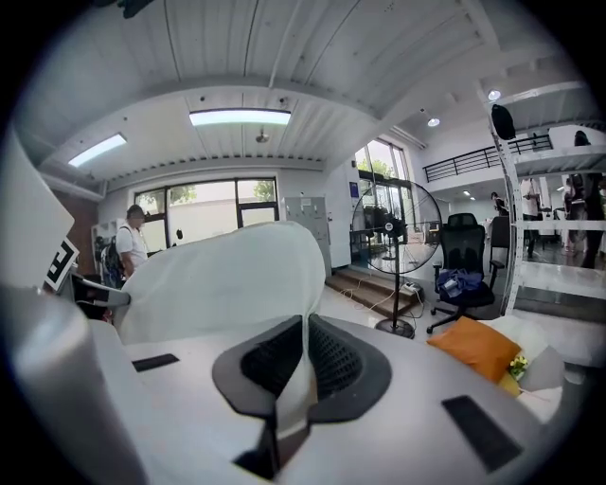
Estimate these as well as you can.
Prompt: How much distance separates the camera from pixel column 339, row 116 in feet? Number only.
Response: 7.0

Prompt: between pixel column 418, row 290 and pixel column 297, row 205 which is further from camera
Response: pixel column 297, row 205

Prompt: How far from the camera would you say pixel column 253, row 147 is in feet? Number only.
Response: 9.2

Prompt: How much is the distance from pixel column 253, row 147 to pixel column 342, row 261 in feet? Number only.
Response: 11.8

Prompt: Is pixel column 364, row 276 or pixel column 342, row 261 the nearer one?
Response: pixel column 364, row 276

Prompt: depth from camera for pixel column 217, row 186
(Unit: feet) Number only.
Response: 11.0

Prompt: need distance pixel column 297, row 205 to pixel column 339, row 116
(Unit: feet) Number only.
Response: 6.7

